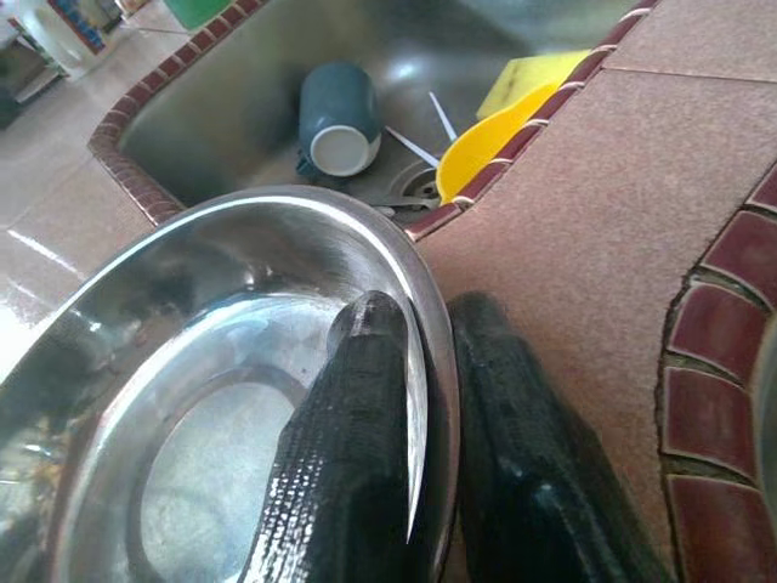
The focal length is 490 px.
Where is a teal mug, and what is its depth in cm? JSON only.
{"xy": [341, 126], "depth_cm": 42.1}
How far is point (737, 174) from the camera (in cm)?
11.0
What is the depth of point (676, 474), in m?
0.081
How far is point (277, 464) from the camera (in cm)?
6.2
